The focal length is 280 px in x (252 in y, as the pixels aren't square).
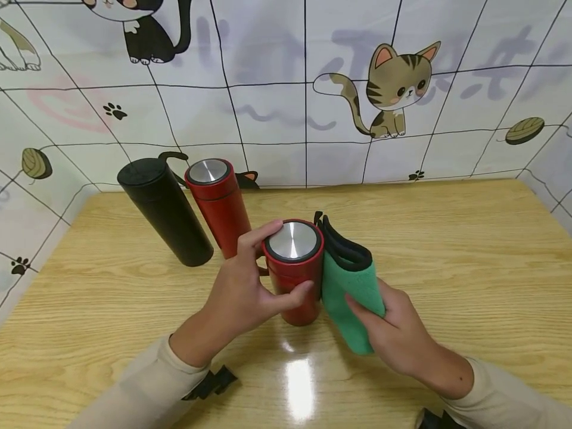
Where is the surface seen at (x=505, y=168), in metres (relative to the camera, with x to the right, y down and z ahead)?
(0.476, -0.110, 0.598)

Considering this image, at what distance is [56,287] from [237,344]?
350 millimetres

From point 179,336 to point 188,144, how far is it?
36.9cm

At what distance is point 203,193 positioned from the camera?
37.4 cm

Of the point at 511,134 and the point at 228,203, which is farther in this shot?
the point at 511,134

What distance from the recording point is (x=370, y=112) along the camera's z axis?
0.47m

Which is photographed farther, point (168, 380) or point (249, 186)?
point (249, 186)

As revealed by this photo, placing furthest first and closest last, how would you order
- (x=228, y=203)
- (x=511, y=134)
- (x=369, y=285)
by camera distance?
(x=511, y=134)
(x=228, y=203)
(x=369, y=285)

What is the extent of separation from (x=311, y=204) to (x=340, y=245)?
317mm

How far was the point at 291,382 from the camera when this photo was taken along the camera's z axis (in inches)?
71.64

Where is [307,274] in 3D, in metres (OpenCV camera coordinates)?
(0.024, 0.074, 0.310)

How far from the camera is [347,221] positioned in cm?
57.4

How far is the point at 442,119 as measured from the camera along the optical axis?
497 mm

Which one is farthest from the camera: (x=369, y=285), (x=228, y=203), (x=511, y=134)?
(x=511, y=134)

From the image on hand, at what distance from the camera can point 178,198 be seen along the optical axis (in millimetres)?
413

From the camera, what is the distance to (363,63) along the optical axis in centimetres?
41.0

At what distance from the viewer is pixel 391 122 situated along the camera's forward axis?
1.604ft

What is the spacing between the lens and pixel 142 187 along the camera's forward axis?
1.219 feet

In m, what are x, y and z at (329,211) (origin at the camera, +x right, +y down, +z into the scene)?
(0.093, -0.008, 0.599)

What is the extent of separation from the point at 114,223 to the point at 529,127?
0.85m

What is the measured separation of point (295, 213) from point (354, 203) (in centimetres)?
13.3

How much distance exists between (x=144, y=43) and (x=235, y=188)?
0.848 ft
